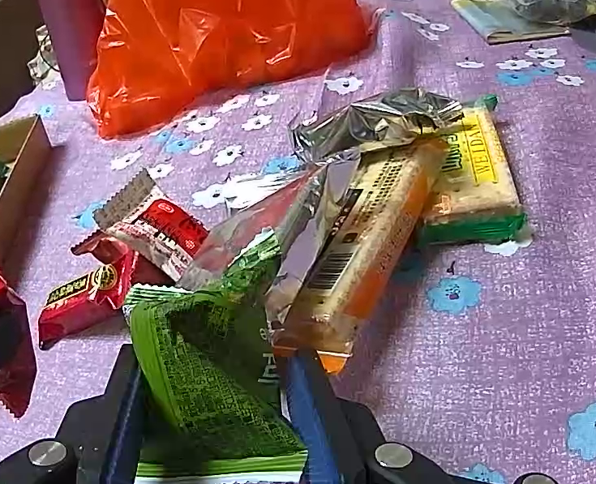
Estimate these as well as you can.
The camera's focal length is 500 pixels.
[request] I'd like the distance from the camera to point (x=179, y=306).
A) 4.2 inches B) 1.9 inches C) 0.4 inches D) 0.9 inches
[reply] A
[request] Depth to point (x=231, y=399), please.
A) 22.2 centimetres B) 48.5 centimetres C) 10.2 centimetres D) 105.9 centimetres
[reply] C
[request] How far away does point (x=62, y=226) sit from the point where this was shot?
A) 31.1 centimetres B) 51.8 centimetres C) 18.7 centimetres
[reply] A
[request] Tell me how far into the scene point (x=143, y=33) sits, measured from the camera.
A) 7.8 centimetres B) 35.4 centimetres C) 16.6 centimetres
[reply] B
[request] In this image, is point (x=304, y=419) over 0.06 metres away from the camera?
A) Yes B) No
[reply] A
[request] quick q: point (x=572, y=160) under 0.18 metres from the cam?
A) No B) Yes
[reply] A
